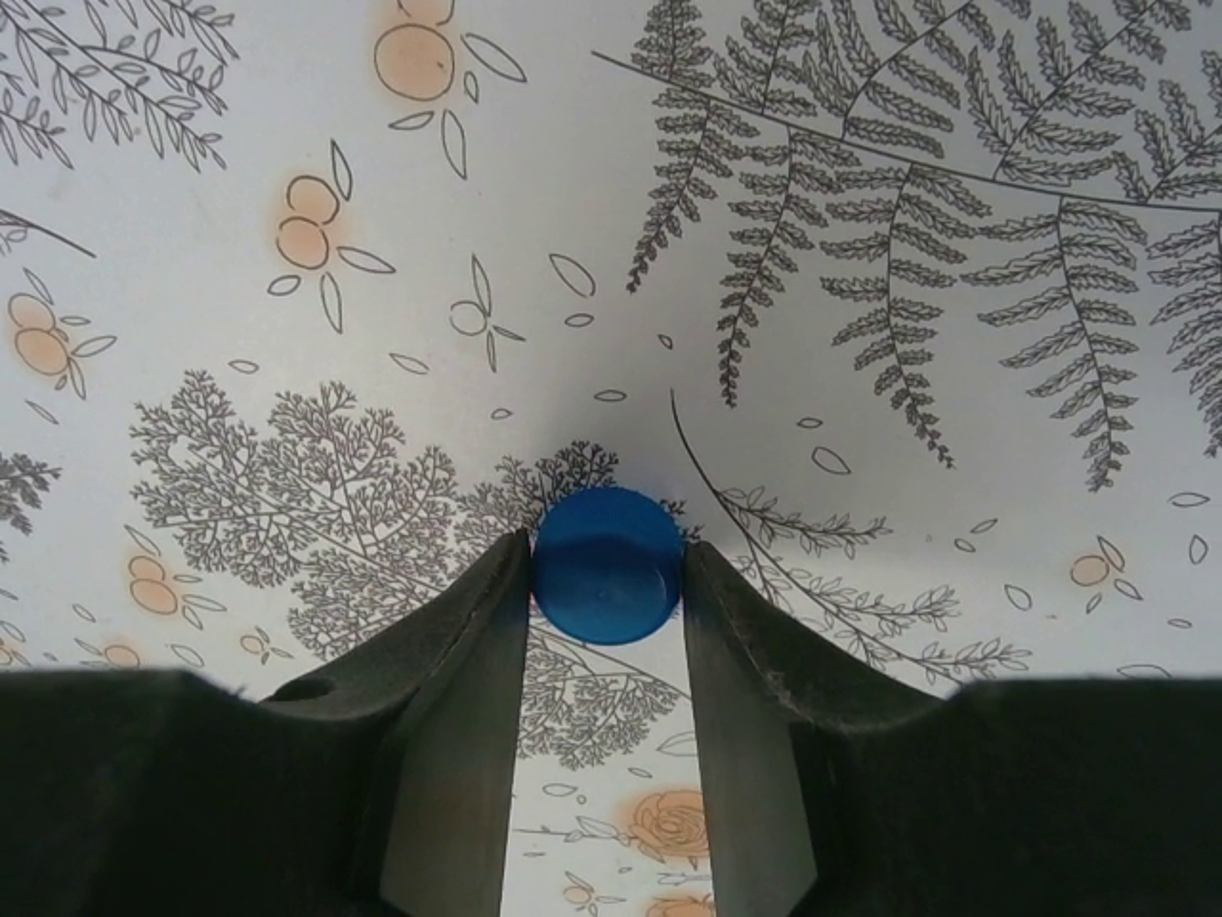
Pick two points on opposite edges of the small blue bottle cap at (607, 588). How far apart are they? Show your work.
Physical size ≈ 3.1 cm
Edges: (607, 488), (607, 644)
Size in the image = 644 − 488 = 156 px
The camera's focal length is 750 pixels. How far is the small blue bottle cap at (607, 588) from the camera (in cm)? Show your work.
Depth = focal length × physical size ÷ size in the image = 750 × 3.1 ÷ 156 = 14.9 cm
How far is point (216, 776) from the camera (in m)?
0.038
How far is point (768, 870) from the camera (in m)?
0.072
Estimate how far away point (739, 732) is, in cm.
8.0
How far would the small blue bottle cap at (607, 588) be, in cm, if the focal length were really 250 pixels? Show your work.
Depth = focal length × physical size ÷ size in the image = 250 × 3.1 ÷ 156 = 5.0 cm
